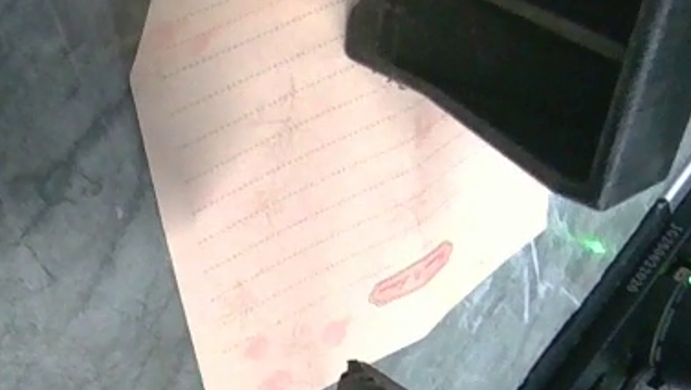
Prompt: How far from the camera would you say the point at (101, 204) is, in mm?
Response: 159 millimeters

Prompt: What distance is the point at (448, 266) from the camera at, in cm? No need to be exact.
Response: 25 centimeters

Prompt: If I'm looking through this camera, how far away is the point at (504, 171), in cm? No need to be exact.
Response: 26 centimeters

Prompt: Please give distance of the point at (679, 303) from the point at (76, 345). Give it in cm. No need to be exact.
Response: 25 centimeters

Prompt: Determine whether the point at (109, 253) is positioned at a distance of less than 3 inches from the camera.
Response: no

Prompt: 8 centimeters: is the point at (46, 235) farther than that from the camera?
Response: yes

